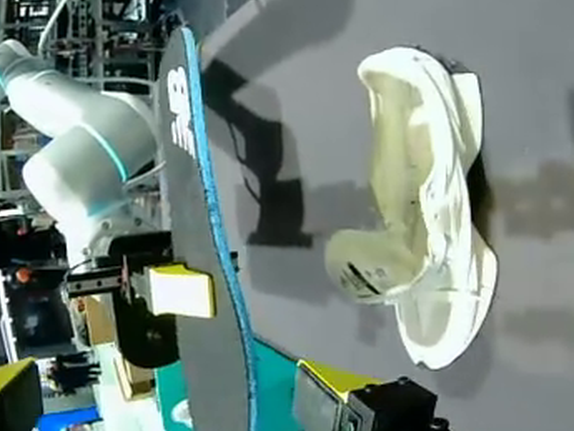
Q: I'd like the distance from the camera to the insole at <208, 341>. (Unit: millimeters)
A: 173 mm
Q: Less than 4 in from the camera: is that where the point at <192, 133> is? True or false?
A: False
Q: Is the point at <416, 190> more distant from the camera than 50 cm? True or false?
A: False
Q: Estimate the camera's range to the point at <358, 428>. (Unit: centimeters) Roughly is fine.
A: 7 cm
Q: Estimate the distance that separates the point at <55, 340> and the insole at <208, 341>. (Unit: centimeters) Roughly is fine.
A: 675 cm
